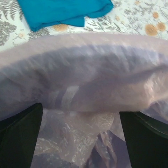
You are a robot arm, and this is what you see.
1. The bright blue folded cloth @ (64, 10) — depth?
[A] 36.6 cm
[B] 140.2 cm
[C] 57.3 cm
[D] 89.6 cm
A
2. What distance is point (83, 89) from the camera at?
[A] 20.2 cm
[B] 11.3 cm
B
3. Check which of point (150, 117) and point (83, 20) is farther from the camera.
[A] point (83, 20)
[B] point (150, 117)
A
